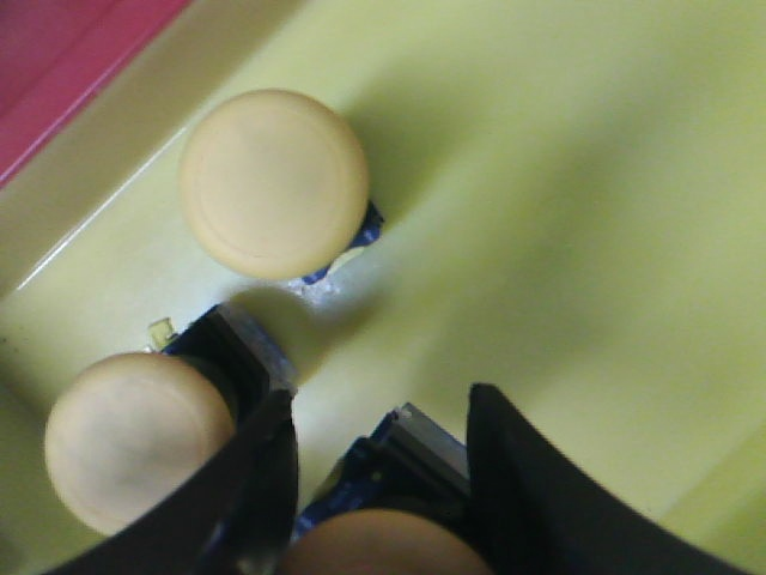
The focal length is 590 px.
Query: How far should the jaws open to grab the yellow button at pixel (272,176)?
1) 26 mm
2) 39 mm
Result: 2
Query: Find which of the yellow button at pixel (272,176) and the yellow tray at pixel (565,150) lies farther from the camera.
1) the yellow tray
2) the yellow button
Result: 1
